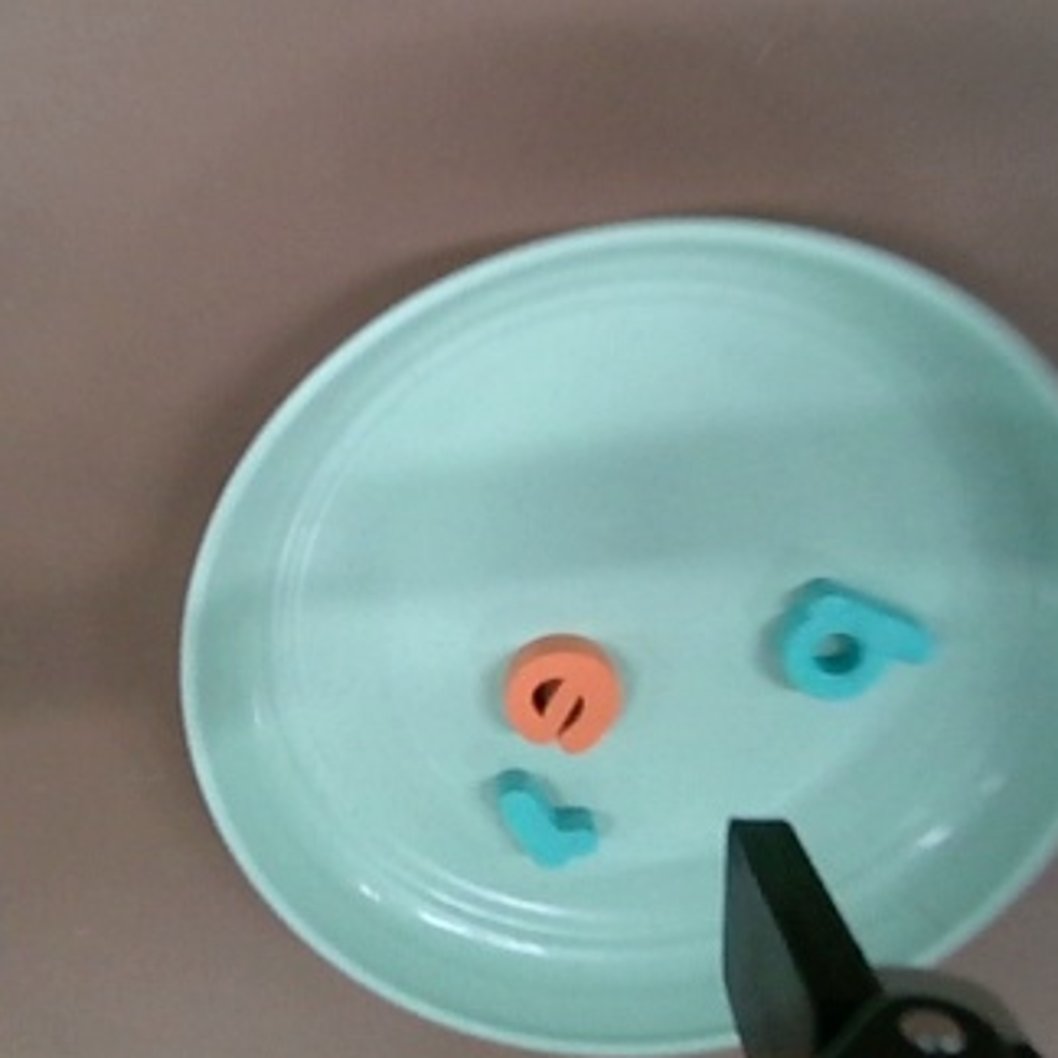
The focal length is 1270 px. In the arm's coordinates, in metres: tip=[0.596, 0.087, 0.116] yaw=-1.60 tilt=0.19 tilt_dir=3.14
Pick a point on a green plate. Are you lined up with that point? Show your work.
Green plate: pixel (380, 484)
Spot straight below the gripper: (392, 512)
Error right in the image ≈ -0.003 m
Error up in the image ≈ 0.007 m
Image right, in the arm's axes = (cos(yaw), sin(yaw)) = (cos(-1.60), sin(-1.60)) = (-0.029, -1.000)
Image up, in the arm's axes = (-sin(yaw), cos(yaw)) = (1.000, -0.029)
Move = error right · image right + error up · image up = -0.003 · (-0.029, -1.000) + 0.007 · (1.000, -0.029) = (0.007, 0.003) m
Target = tip + move = (0.596, 0.087) + (0.007, 0.003) = (0.603, 0.090) m
Length of the move = √(0.007² + 0.003²) = 0.008 m
Lined up (within 0.02 m)? 0.008 < 0.02, so yes
